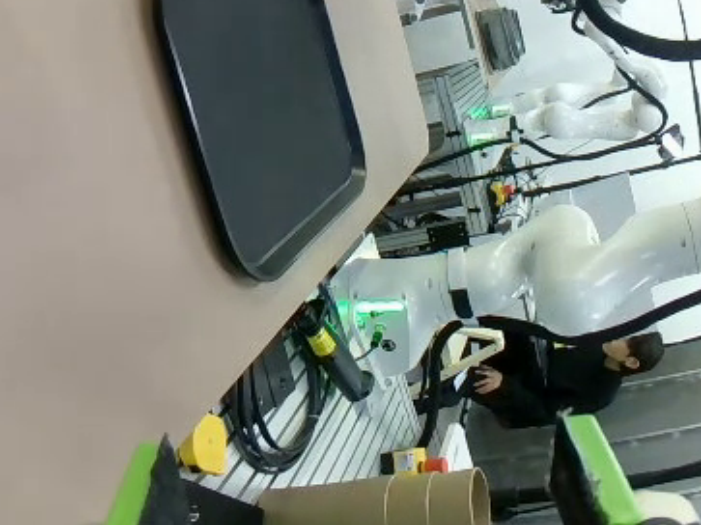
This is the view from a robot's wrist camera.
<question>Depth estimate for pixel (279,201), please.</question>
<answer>It's roughly 0.602 metres from the lens.</answer>
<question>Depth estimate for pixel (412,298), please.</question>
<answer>It's roughly 1.000 metres from the lens.</answer>
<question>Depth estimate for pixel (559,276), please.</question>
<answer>It's roughly 0.939 metres from the lens.</answer>
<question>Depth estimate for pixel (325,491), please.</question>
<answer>It's roughly 0.721 metres from the lens.</answer>
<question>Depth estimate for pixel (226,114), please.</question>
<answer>It's roughly 0.531 metres from the lens.</answer>
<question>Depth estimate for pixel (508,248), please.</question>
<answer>It's roughly 0.990 metres from the lens.</answer>
